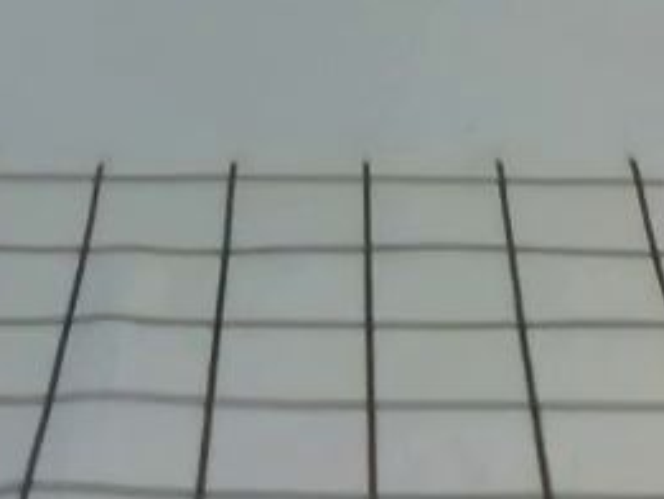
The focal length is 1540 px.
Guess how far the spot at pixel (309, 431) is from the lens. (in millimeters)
469 mm
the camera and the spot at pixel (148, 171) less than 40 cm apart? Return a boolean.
false
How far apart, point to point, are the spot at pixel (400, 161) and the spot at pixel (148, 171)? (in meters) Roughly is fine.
0.10 m
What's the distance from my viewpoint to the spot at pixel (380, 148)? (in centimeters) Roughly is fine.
61 cm
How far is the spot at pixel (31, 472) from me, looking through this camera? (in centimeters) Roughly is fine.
45 cm
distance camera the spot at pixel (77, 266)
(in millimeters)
538 mm
